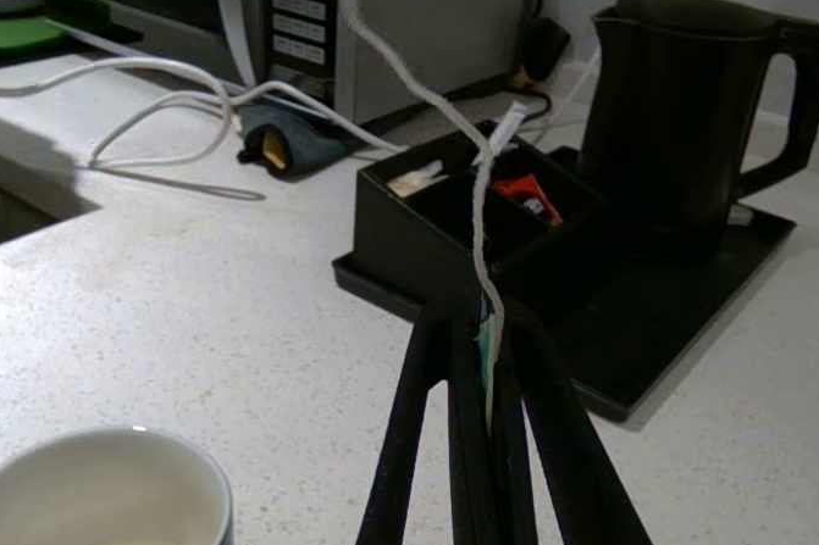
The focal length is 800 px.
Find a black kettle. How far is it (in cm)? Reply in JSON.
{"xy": [691, 45], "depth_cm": 55.5}
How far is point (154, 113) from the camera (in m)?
0.836
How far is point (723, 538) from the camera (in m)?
0.415
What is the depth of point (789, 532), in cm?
42.2
